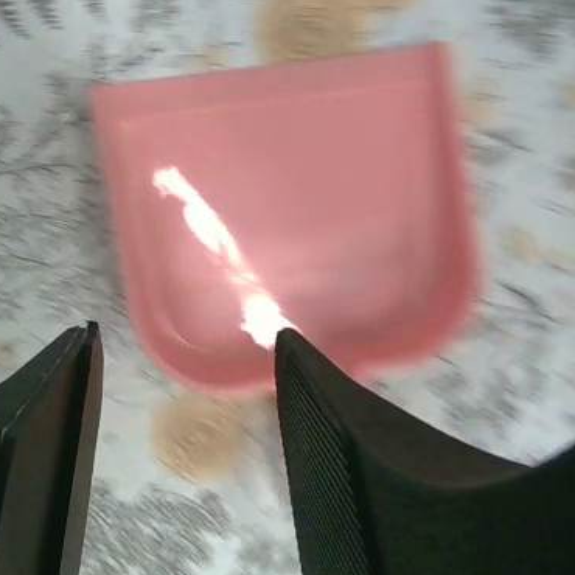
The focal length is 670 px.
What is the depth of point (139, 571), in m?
0.287
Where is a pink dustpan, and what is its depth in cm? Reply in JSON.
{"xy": [285, 167], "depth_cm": 27.5}
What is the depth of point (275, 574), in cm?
29.4
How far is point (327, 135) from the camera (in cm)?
27.6
